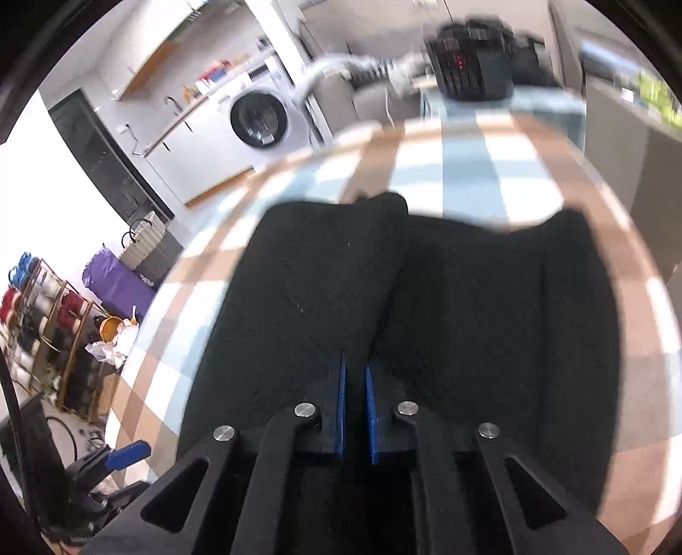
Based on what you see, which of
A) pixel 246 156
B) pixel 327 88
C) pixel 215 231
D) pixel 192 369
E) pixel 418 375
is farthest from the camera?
pixel 246 156

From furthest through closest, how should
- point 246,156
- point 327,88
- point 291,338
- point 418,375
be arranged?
1. point 246,156
2. point 327,88
3. point 291,338
4. point 418,375

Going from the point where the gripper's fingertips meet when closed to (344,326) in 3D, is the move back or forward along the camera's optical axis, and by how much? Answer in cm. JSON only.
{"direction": "forward", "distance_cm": 3.1}

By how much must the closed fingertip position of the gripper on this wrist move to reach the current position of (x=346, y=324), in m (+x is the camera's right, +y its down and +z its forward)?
(-0.006, -0.019, 0.031)

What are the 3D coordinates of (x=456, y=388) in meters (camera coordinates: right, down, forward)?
(0.054, 0.048, 0.124)

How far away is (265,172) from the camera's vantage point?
52.2 centimetres

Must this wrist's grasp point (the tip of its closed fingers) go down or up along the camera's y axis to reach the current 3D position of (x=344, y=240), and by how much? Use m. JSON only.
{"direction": "up", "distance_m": 0.079}

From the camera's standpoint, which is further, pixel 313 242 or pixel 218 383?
pixel 313 242

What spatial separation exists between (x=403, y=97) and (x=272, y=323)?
1.516 meters

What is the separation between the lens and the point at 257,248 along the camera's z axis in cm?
23.6

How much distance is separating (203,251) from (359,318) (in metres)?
0.376

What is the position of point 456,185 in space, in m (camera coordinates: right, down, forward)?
(0.118, -0.126, 0.264)

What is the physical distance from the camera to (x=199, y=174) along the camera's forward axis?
223.6 cm

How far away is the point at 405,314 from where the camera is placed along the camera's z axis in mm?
159

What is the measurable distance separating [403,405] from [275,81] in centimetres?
205.5

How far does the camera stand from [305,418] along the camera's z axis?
0.073m

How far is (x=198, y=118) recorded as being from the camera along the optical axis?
1651mm

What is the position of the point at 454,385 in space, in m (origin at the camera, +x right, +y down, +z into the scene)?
(0.053, 0.047, 0.125)

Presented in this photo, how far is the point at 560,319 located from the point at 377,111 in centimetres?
159.1

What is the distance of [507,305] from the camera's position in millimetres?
141

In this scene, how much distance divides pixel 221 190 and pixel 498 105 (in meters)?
2.654

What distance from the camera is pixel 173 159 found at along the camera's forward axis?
2.086 metres

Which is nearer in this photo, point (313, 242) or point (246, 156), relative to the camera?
point (313, 242)

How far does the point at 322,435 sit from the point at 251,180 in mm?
597

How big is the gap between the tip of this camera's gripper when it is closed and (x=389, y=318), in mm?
43

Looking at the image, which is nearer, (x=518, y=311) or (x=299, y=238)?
(x=518, y=311)

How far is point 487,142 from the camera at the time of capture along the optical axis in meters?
0.298
